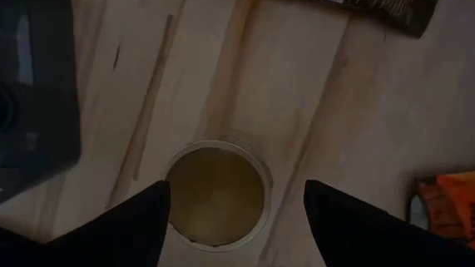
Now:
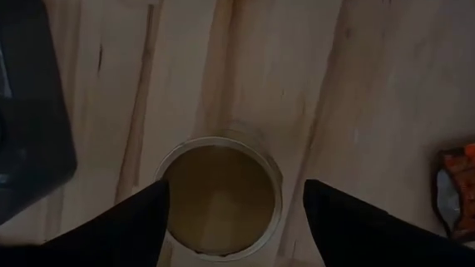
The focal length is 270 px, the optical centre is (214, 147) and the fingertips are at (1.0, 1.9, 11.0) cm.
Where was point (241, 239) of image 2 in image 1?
[232, 233]
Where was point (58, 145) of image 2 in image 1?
[66, 133]
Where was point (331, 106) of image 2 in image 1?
[323, 126]
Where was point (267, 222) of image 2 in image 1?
[256, 220]
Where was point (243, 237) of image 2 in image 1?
[234, 231]
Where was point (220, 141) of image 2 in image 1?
[222, 145]
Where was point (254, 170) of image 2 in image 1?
[250, 171]
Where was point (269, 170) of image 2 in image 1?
[262, 175]
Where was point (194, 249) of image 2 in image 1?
[188, 237]
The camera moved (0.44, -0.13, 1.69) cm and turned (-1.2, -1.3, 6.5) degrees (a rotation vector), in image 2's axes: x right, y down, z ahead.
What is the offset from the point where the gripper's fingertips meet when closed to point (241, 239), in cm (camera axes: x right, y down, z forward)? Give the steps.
In image 1: (232, 233)
Lens distortion: small
Corrected for the turn = (232, 233) rotated by (1.2, 1.3, -6.5) degrees = (247, 224)
Disparity in y = 224 − 239 = -15 px
Pixels from centre = 224 − 147 = 77 px
Depth = (focal length × move down − pixels from centre × move ahead) ÷ disparity = (270 × (-0.13) − 77 × 1.69) ÷ (-15) = (-35.1 − 130.13) ÷ (-15) = -165.23 ÷ (-15) = 11.0 cm
Right of the camera = (x − centre x) × depth ÷ focal length = (241 − 214) × 11.0 ÷ 270 = 1.1 cm
Down from the camera = (y − centre y) × depth ÷ focal length = (239 − 147) × 11.0 ÷ 270 = 3.7 cm
Offset = (right, down, depth) − fingertips = (1.1, 3.7, 11.0) − (1.0, 1.9, 11.0) = (0.1, 1.8, 0.0) cm
Would the fingertips close on that exact spot? maybe
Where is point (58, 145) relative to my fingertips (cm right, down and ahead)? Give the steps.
In image 1: (66, 133)
Lens distortion: small
Corrected for the turn = (66, 133) rotated by (1.2, 1.3, -6.5) degrees = (73, 144)
Disparity in x = 73 − 58 = 15 px
Pixels from centre = 73 − 214 = -141 px
Depth = (focal length × move right − pixels from centre × move ahead) ÷ disparity = (270 × 0.44 − (-141) × 1.69) ÷ 15 = (118.8 − (-238.29)) ÷ 15 = 357.09 ÷ 15 = 23.8 cm
Right of the camera ≈ -13.9 cm
Down from the camera ≈ -0.2 cm
Offset = (right, down, depth) − fingertips = (-13.9, -0.2, 23.8) − (1.0, 1.9, 11.0) = (-14.9, -2.1, 12.8) cm
Would the fingertips close on that exact spot? no
